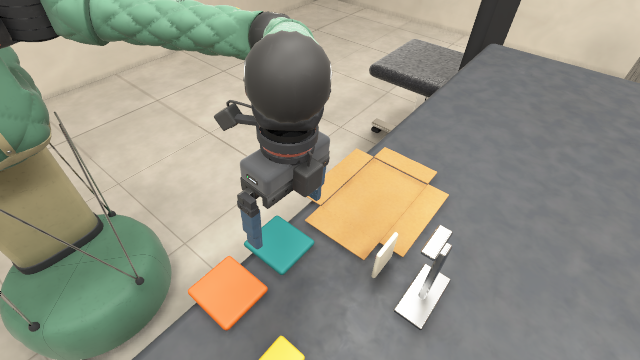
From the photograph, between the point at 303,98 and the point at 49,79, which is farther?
the point at 49,79

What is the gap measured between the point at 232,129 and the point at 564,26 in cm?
290.8

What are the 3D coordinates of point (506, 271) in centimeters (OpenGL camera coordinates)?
(32.8, -16.1, -58.8)

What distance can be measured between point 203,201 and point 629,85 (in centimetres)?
177.8

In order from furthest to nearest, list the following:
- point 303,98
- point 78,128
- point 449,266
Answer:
point 78,128 > point 449,266 > point 303,98

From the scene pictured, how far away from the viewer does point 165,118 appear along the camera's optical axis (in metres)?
2.245

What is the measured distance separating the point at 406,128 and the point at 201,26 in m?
0.549

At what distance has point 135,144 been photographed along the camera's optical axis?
2.043 m

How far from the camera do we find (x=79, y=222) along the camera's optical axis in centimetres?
121.6

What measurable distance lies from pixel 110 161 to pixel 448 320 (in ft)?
6.619

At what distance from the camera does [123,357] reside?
1.191 m

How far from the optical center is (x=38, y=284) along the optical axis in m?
1.149

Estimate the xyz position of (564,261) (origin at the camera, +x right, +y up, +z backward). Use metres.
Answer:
(0.443, -0.148, -0.605)

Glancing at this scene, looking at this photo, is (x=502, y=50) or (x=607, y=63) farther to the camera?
(x=607, y=63)

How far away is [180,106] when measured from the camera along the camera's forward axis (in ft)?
7.718

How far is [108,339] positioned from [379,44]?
303.4 cm

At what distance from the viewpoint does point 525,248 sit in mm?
623

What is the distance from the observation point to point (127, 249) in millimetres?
1257

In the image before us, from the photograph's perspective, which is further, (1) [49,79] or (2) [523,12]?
(2) [523,12]

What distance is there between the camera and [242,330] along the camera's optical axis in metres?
0.507

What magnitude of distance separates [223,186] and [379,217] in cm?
130.8

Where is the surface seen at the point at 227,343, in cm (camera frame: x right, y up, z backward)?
(-13.7, -24.1, -49.3)

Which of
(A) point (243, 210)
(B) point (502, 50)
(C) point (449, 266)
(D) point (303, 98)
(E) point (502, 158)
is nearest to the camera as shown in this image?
(D) point (303, 98)
